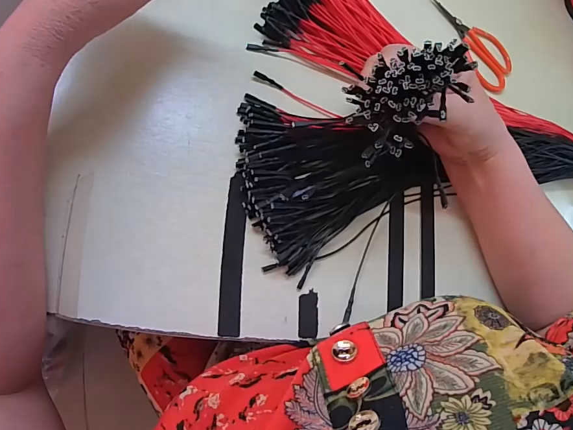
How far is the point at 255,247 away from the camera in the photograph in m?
0.268

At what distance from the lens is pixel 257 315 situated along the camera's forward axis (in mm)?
261

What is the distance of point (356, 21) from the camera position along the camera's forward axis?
0.308m

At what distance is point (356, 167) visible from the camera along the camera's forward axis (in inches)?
11.53

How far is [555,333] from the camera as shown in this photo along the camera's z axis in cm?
24.3

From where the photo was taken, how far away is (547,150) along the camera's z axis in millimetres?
362

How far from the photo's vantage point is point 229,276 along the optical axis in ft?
0.852

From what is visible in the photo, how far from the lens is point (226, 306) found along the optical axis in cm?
25.5

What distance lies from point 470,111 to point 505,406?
0.615 ft

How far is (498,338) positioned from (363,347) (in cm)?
7.8

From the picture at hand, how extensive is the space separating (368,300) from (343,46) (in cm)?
20.5

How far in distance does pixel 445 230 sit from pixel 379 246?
0.072 meters

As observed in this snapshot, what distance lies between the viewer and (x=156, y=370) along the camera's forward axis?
423mm

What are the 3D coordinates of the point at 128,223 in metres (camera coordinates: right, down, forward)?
(-0.102, 0.007, 0.242)

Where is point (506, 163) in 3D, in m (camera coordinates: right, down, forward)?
(0.171, -0.039, 0.275)

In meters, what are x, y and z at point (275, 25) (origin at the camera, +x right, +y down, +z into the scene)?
(-0.013, -0.148, 0.292)

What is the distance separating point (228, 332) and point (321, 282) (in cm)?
7.6
